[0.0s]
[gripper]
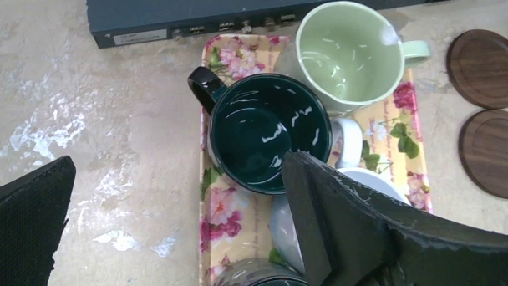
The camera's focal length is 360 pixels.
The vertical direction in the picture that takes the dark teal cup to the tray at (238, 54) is up.
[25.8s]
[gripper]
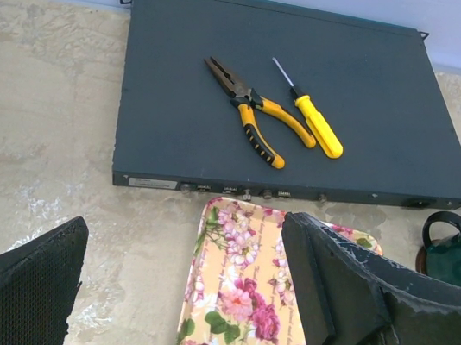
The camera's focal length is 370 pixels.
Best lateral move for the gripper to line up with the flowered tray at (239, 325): right.
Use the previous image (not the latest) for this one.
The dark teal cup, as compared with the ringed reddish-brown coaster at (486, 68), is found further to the left in the image.
